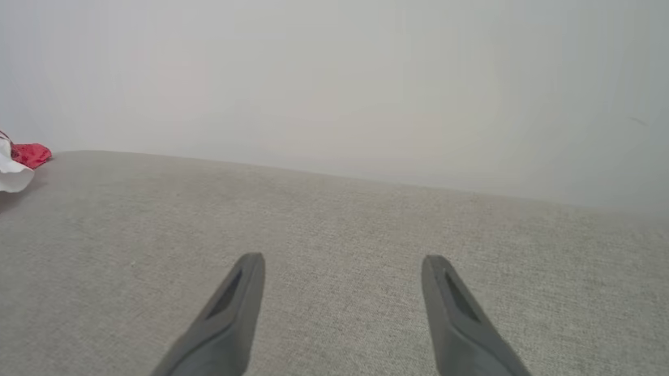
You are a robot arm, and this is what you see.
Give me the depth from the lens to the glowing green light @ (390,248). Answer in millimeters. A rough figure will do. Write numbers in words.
no glowing green light in this image
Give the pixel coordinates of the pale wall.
(386,27)
